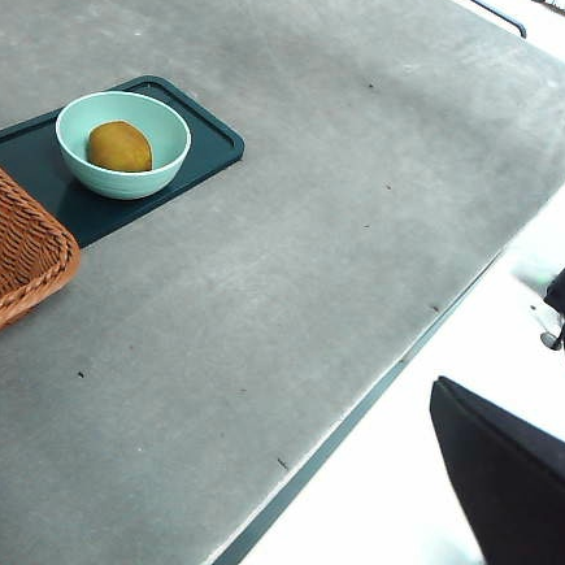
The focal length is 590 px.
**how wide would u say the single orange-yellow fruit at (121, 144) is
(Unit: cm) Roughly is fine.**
roughly 6 centimetres

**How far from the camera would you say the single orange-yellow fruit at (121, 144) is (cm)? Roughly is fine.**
Depth: 53 centimetres.

